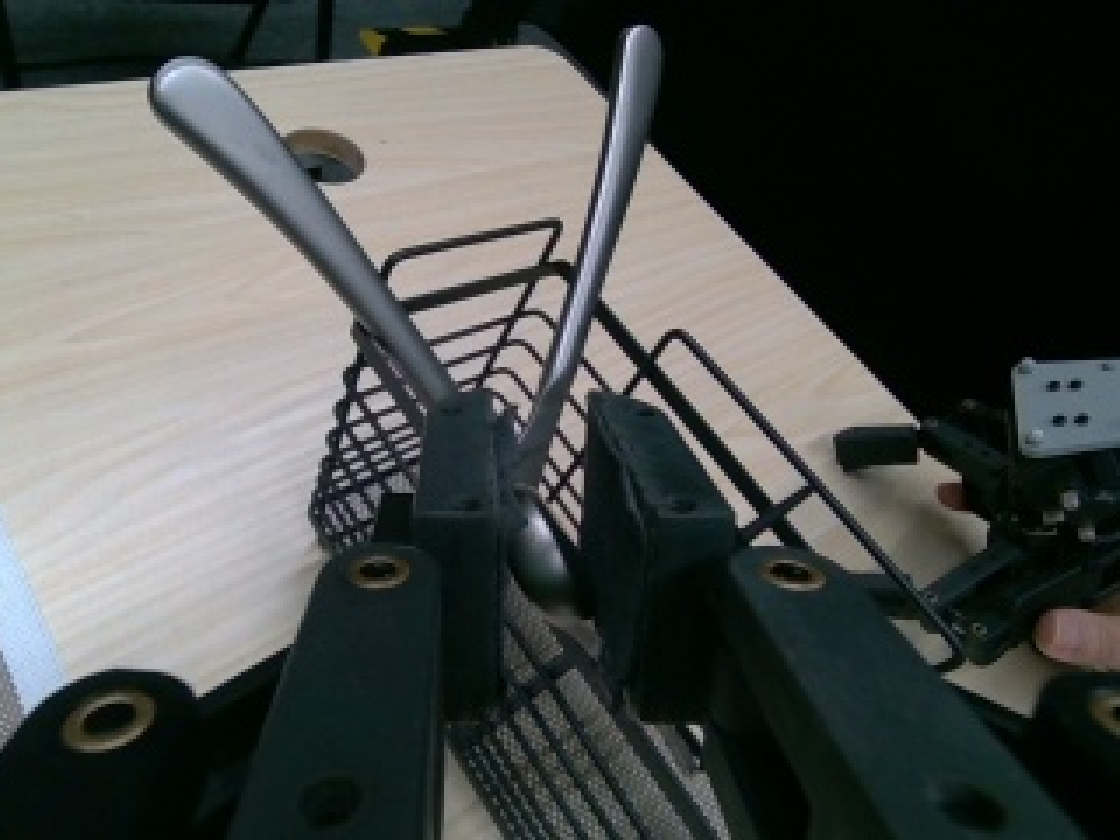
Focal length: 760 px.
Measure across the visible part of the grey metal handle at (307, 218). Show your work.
Actual size ~ 9.8 cm
Endpoints: (165, 65), (446, 368)
Size in pixels = sqrt((446 - 165)**2 + (368 - 65)**2) = 413 px
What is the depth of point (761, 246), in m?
1.36
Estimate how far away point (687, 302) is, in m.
0.46
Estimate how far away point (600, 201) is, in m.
0.23
